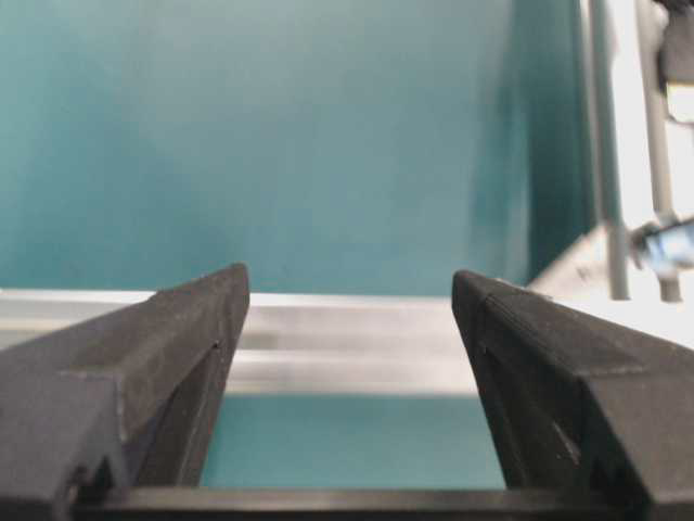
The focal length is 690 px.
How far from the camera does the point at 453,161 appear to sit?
272mm

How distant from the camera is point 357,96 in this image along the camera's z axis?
0.277m

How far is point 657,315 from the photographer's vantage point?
0.772ft

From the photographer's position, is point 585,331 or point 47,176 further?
point 47,176

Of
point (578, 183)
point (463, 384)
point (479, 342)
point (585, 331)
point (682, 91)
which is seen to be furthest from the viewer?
point (578, 183)

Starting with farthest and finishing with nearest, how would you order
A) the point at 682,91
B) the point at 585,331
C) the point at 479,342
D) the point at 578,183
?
the point at 578,183
the point at 682,91
the point at 479,342
the point at 585,331

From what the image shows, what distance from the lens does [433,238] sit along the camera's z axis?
0.865ft

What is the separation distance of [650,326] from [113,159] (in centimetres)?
20.4

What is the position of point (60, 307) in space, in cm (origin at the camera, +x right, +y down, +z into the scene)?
(-8.7, 1.6, 21.7)

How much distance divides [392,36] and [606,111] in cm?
9.1

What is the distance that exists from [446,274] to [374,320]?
0.154 feet

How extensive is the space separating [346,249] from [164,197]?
72 millimetres

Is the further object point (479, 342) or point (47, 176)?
point (47, 176)

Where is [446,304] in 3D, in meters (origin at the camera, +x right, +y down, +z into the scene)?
(0.037, 0.016, 0.228)

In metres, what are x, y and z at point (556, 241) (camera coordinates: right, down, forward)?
(0.086, -0.006, 0.267)

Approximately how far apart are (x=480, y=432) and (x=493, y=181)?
0.096 meters

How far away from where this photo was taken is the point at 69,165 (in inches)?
10.30

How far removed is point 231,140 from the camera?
0.881ft

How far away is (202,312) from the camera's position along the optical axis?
5.13 inches

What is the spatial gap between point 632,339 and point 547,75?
0.199m

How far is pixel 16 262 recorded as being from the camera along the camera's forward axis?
25.0 centimetres

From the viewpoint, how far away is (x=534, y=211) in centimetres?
26.9
